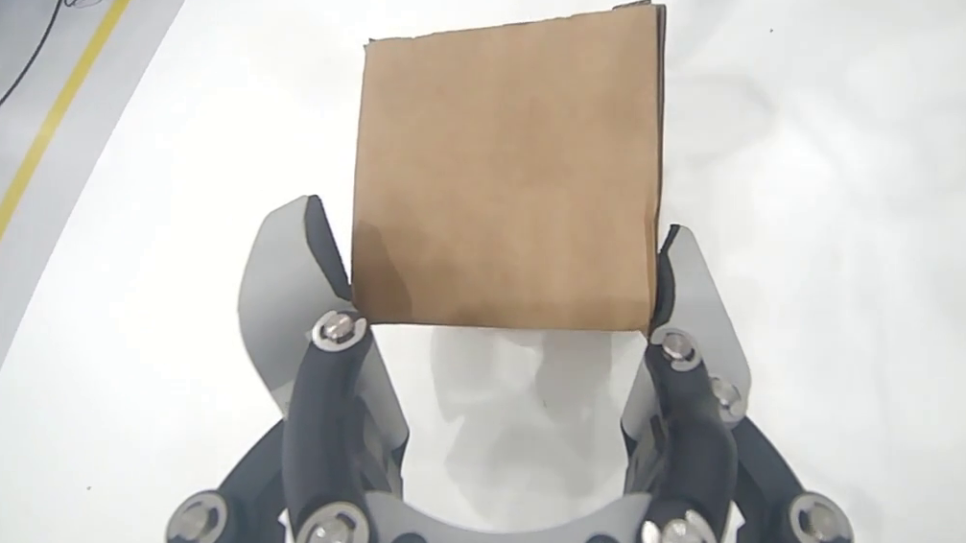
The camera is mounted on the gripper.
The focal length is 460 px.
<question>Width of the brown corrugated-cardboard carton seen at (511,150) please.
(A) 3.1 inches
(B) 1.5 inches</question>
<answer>A</answer>
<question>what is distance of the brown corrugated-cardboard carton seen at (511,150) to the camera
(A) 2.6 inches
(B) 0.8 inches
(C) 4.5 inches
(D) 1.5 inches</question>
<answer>C</answer>
